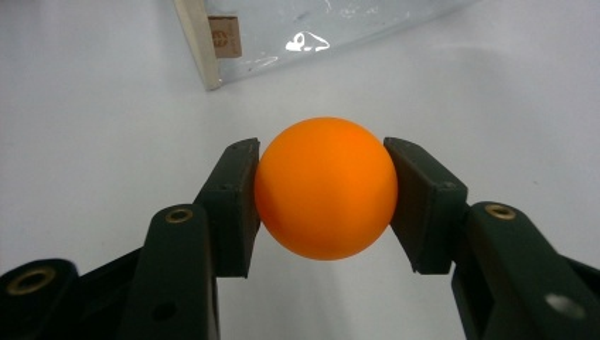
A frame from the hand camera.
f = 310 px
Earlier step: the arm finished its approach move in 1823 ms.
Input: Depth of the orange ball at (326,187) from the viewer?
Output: About 8.2 cm.
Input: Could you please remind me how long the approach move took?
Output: 1823 ms
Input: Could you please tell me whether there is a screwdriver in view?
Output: No, there is no screwdriver in view.
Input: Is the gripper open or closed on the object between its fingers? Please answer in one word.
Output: Closed
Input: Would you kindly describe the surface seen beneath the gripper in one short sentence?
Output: It is a plain, smooth white surface.
